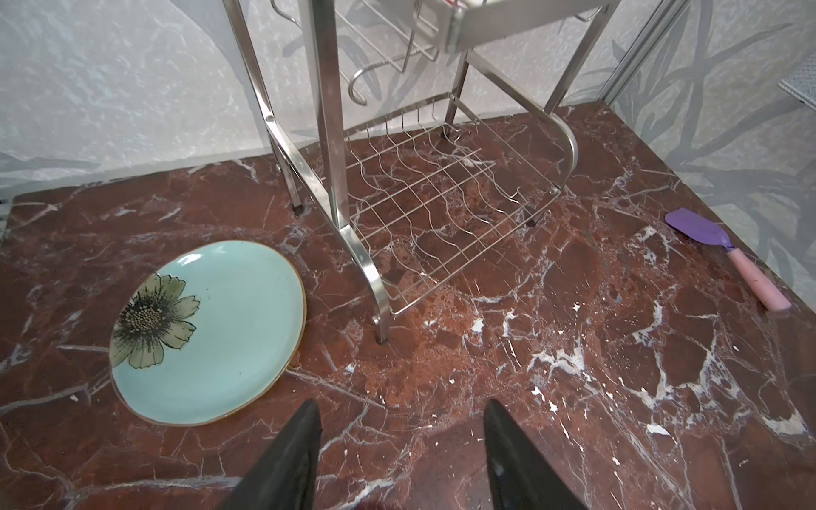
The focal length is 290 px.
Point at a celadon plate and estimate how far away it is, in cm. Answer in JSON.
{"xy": [208, 330], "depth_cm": 33.7}
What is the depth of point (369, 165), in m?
0.506
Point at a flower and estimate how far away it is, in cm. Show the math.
Position in the image: (151, 323)
Edges: (125, 307), (181, 347)
Span in pixels = sqrt((181 - 125)**2 + (347 - 307)**2) = 69 px
Real span ~ 7.6 cm
Distance from the camera = focal length * real span / span in pixels = 290 * 7.6 / 69 = 31.9 cm
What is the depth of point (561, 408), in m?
0.352
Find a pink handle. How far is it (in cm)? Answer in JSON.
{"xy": [746, 266], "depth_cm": 47.2}
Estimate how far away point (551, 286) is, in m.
0.434
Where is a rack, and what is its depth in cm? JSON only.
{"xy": [415, 195], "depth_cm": 48.5}
